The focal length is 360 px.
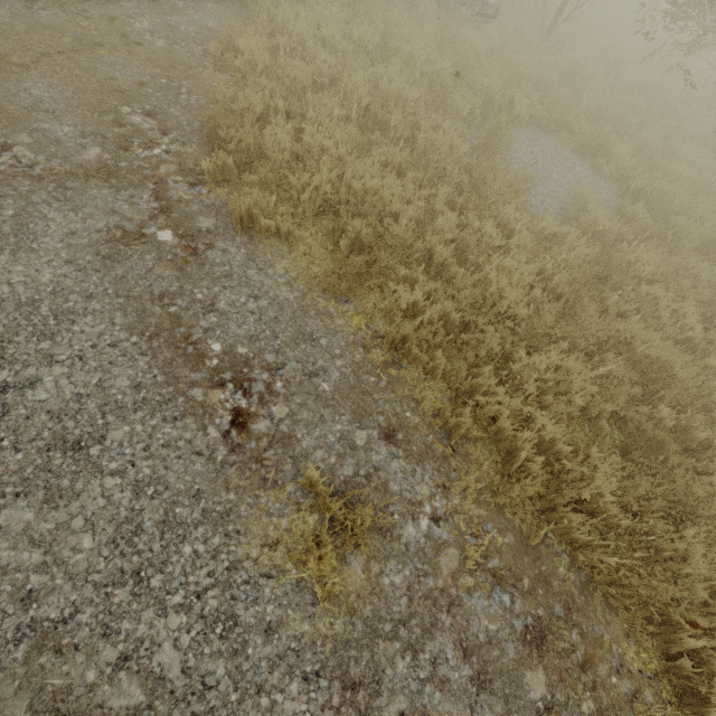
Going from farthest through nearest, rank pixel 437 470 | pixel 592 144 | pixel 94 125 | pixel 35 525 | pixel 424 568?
pixel 592 144 > pixel 94 125 > pixel 437 470 > pixel 424 568 > pixel 35 525

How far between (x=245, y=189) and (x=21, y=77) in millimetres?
2952

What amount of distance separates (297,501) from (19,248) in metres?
3.29

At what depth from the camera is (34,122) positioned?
3.97m

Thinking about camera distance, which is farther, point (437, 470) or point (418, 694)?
point (437, 470)

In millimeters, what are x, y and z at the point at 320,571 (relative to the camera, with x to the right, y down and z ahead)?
(-267, 1520, 2553)

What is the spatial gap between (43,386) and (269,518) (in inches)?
76.7

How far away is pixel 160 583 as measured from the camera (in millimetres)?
2281

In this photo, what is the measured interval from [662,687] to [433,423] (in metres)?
2.60

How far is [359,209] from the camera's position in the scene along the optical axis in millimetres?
4398

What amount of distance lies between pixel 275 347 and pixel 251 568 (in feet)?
5.89

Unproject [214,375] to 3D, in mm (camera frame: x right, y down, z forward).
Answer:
(-1232, 149, 3068)

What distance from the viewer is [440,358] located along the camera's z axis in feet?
11.6

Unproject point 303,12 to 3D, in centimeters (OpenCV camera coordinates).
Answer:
(-101, -641, 665)

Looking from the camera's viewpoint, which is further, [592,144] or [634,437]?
[592,144]

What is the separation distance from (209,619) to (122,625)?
488mm

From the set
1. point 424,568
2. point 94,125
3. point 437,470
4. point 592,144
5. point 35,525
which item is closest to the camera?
point 35,525

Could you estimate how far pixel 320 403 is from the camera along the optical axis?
10.5ft

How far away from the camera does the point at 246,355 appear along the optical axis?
3248 millimetres

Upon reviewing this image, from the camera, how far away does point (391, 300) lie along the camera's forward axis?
12.9ft

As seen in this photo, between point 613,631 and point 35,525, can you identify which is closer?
point 35,525

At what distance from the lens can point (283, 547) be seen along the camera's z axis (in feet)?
8.41

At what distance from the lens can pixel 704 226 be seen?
6.43 meters
